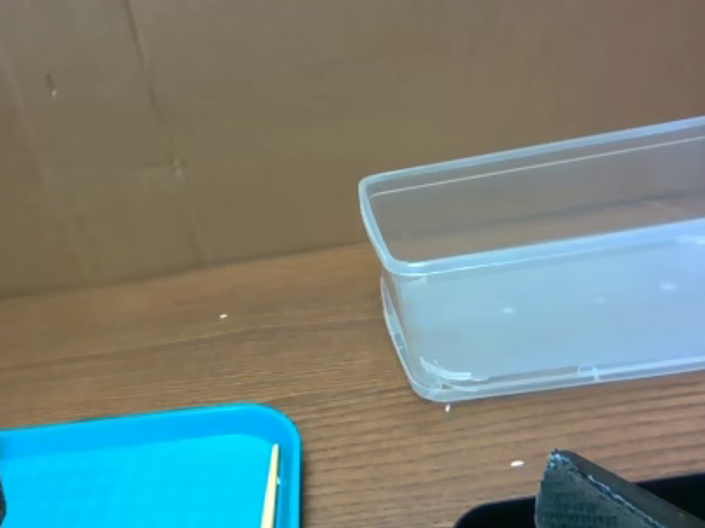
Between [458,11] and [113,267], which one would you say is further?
[113,267]

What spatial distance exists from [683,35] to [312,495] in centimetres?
53.5

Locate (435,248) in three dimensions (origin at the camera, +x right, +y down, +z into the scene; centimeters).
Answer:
(7.4, -1.4, 53.2)

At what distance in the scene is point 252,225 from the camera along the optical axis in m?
0.624

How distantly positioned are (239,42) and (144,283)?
0.936 ft

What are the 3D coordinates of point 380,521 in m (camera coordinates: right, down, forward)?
(0.014, 0.140, 0.306)

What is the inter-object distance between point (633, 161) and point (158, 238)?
18.55 inches

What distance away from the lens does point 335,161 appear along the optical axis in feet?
1.960

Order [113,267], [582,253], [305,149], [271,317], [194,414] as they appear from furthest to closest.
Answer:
[113,267] > [305,149] > [271,317] > [194,414] > [582,253]

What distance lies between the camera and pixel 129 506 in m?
0.325

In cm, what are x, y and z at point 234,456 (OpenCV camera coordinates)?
(-7.7, 12.5, 35.5)

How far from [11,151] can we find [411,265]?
1.560 feet

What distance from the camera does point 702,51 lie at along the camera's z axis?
579mm

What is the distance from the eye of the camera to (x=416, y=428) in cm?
36.8

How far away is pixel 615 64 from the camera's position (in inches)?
22.73

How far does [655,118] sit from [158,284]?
54.5cm

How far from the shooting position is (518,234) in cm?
53.3

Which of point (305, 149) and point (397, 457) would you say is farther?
point (305, 149)

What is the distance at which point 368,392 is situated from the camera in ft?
1.329

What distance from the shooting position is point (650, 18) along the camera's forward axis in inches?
22.06

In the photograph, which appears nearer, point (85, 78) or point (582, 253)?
point (582, 253)

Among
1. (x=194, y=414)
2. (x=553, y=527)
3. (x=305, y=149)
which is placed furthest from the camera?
(x=305, y=149)

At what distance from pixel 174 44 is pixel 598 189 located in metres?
0.410
